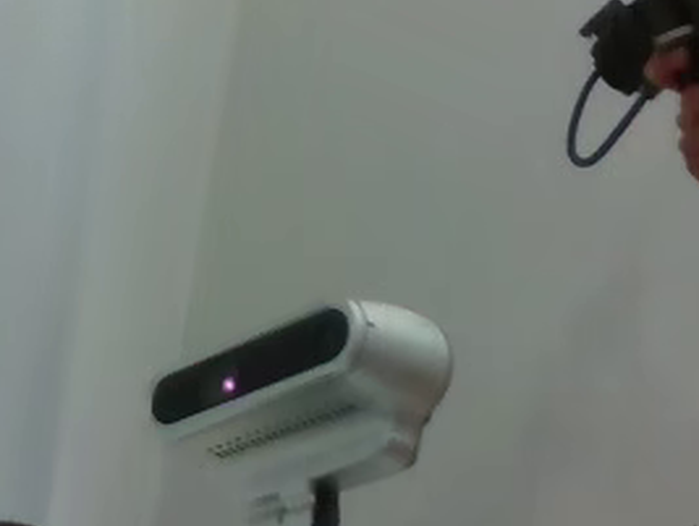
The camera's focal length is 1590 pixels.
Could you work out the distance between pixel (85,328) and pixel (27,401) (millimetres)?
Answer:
About 130 millimetres, straight-line.
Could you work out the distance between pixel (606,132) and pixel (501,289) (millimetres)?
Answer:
About 189 millimetres, straight-line.
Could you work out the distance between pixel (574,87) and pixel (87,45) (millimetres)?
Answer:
About 598 millimetres, straight-line.
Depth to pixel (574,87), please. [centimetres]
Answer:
I'd say 165.6 centimetres.
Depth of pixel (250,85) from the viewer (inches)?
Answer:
66.0 inches, roughly.
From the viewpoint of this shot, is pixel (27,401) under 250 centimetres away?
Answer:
yes
